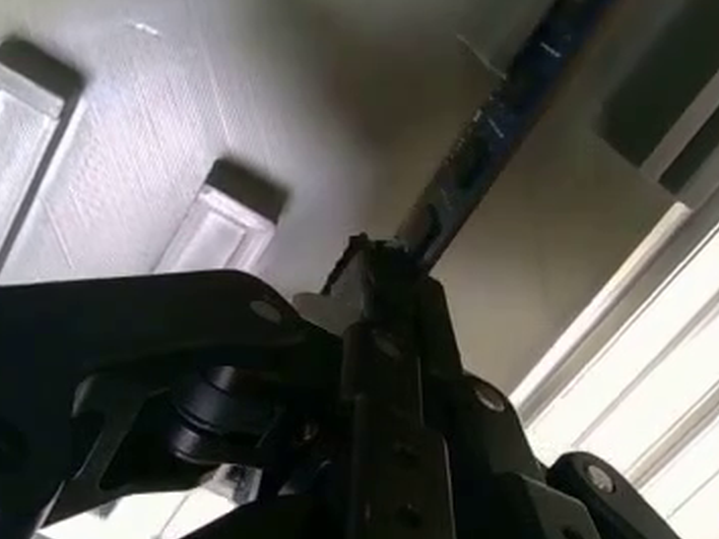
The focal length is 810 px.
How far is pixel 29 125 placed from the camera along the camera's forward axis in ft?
0.526

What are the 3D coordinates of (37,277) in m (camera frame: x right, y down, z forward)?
(-0.072, 0.002, 0.179)

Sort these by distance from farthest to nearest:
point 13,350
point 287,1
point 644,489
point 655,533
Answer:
point 644,489
point 287,1
point 655,533
point 13,350

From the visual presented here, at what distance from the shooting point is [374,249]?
0.505ft

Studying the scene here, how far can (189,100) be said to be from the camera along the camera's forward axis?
165 millimetres

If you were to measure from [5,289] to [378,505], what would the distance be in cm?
4.8

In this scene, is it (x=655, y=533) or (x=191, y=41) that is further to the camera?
(x=191, y=41)

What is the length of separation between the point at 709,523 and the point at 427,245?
0.136 metres

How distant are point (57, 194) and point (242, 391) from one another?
0.090 metres

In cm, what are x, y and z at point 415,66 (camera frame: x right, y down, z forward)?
(1.1, -4.0, 16.4)

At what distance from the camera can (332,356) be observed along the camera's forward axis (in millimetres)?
116

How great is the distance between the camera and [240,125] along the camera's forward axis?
0.167 meters

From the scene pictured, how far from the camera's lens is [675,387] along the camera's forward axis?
8.06 inches

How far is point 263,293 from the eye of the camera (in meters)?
0.116

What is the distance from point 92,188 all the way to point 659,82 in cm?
11.9

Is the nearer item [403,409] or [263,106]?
[403,409]

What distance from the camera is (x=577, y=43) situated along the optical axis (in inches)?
5.63

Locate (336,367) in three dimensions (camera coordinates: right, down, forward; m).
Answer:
(-0.003, 0.014, 0.115)

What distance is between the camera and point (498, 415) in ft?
0.391

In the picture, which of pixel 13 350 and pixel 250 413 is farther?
pixel 250 413

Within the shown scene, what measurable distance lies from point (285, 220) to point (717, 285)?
0.105m

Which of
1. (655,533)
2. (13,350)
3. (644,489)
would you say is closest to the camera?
(13,350)

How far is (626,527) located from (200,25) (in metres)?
0.119
